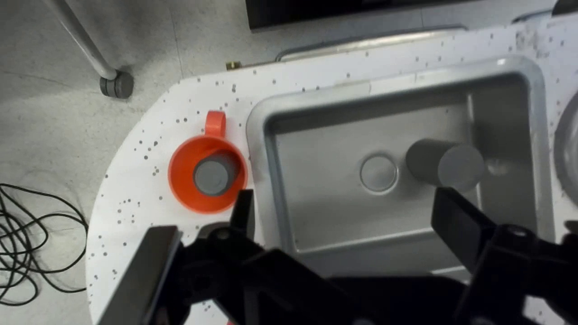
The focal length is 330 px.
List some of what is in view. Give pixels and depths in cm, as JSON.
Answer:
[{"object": "steel sink", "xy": [267, 108], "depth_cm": 27.3}, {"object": "low red-orange cup", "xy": [184, 192], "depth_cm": 24.5}]

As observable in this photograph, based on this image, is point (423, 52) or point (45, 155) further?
point (45, 155)

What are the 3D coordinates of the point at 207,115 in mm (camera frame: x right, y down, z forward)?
(-59, -35, 244)

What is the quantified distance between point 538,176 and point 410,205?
115mm

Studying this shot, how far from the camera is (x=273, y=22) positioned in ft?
2.522

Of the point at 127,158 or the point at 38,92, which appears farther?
the point at 38,92

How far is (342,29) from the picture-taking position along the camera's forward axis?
0.820m

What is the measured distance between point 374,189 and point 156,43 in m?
0.684

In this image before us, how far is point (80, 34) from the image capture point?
664mm

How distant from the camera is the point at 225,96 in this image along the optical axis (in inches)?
10.76

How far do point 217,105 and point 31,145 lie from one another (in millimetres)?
775

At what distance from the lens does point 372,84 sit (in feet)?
0.904

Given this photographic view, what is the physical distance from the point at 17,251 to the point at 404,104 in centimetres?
98.8

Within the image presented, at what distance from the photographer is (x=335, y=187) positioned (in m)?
0.352

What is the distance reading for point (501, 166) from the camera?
32.2cm

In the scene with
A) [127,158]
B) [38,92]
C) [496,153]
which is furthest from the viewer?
[38,92]

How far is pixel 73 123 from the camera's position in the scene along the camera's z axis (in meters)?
0.801

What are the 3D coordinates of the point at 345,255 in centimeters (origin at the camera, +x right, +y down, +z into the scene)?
(5.9, 9.6, 34.4)
